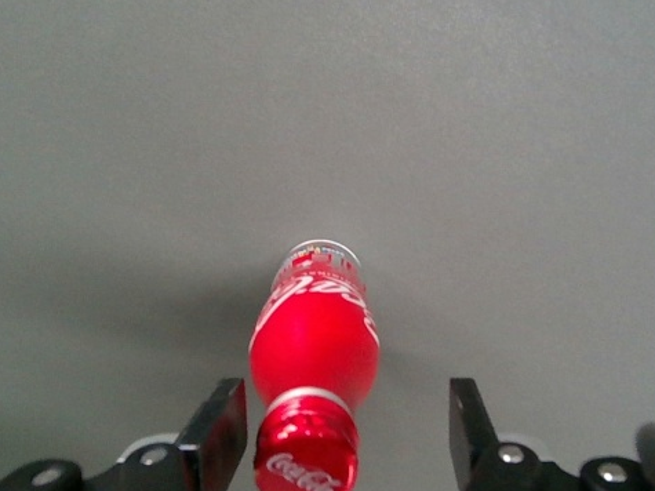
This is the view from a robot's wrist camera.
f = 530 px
Prompt: For this image, determine the depth of pixel (182, 320).
[a] 157 mm
[b] 318 mm
Response: b

Prompt: Along the viewing direction, how far away is pixel (381, 98)?
[a] 295 mm
[b] 139 mm
Response: a

Prompt: What distance is there between pixel (433, 204) and pixel (555, 402)?
[a] 154 mm
[b] 232 mm
[c] 349 mm
Response: a

Prompt: From this vantage point, how far off is pixel (126, 396)?
[a] 327 mm
[b] 207 mm
Response: a

Prompt: What's the depth of pixel (433, 204) in this frame?
[a] 620 mm
[b] 308 mm
[c] 76 mm
[d] 153 mm
Response: b

Prompt: Say whether pixel (555, 402) is located less than 700 mm from the camera that shot this.
[a] No
[b] Yes
Response: b

Prompt: Distance, pixel (126, 396) to pixel (15, 428)?
[a] 66 mm
[b] 23 mm
[c] 112 mm
[d] 39 mm
Response: a

